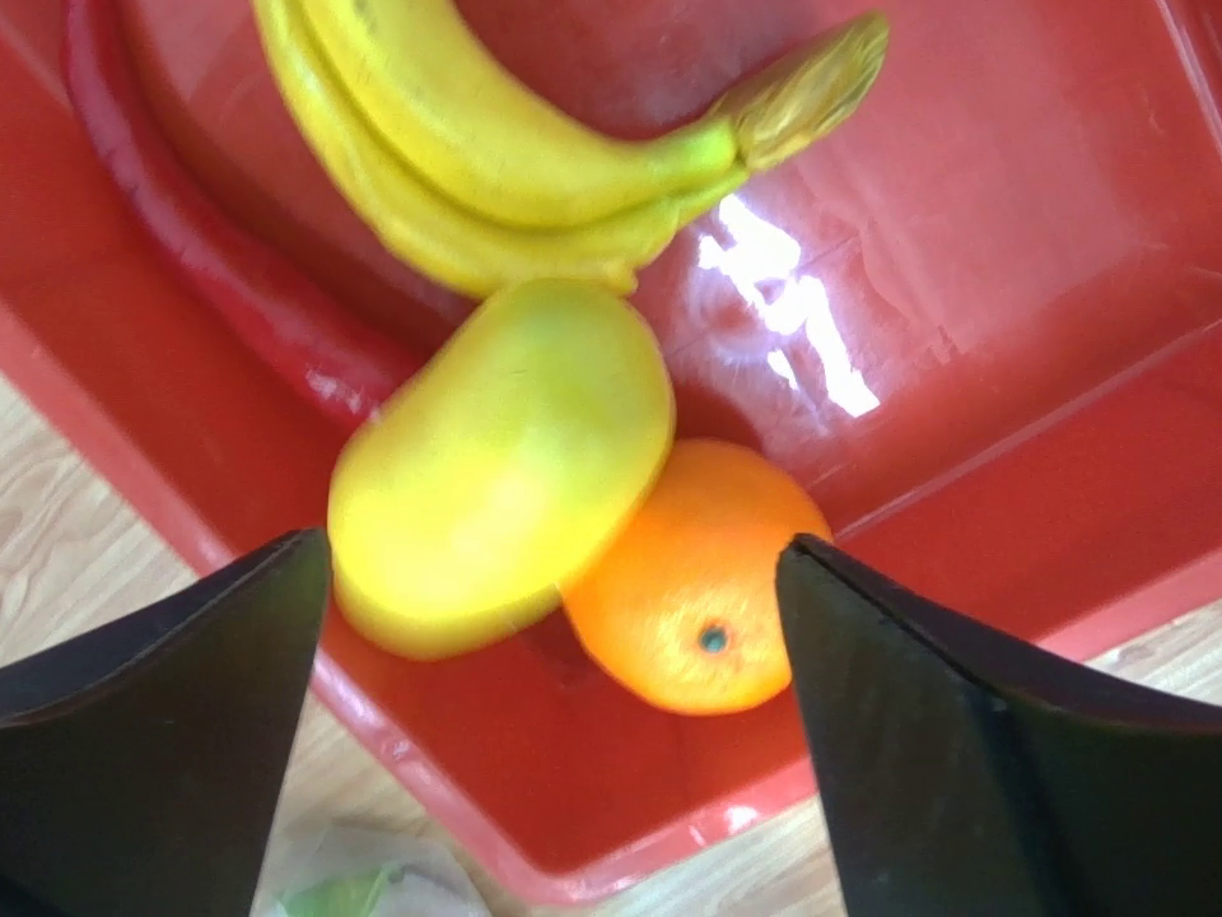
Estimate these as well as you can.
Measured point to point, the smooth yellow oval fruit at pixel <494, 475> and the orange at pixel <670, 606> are 5.9 cm apart.
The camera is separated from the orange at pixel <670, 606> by 20.4 cm.
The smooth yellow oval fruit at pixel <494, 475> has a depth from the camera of 17.7 cm.
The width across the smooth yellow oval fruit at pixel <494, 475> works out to 6.0 cm.
